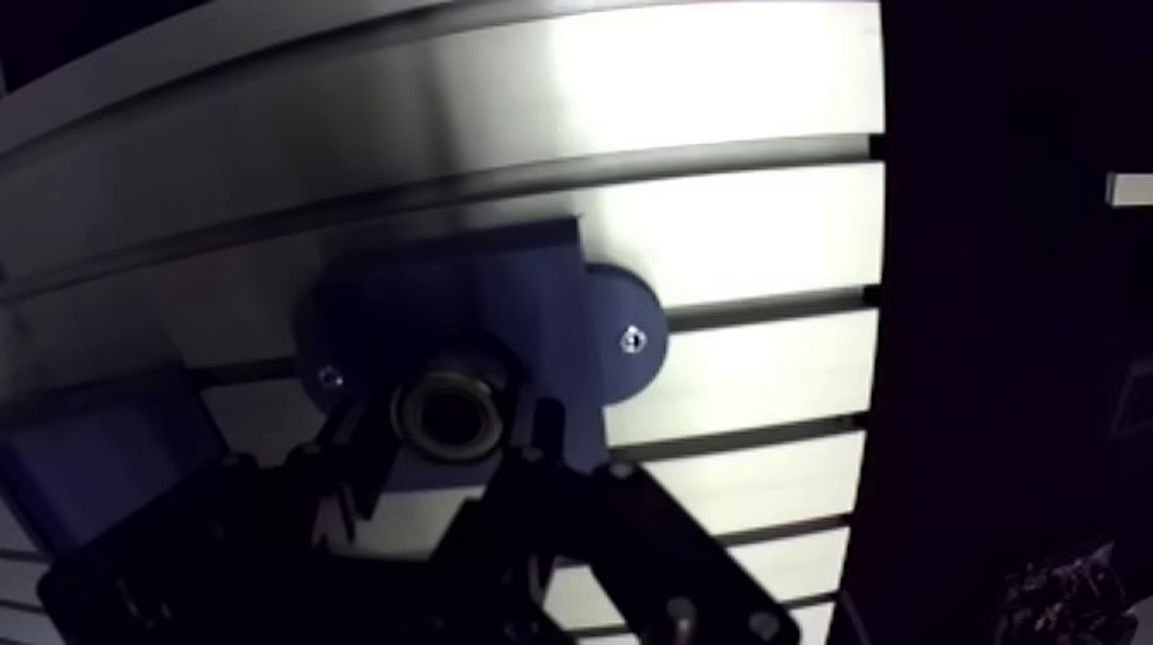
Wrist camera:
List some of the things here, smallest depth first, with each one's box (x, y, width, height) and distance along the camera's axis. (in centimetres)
- blue mounting block: [297, 218, 370, 273], 17.4 cm
- metal cylindrical ring: [391, 371, 113, 92], 17.5 cm

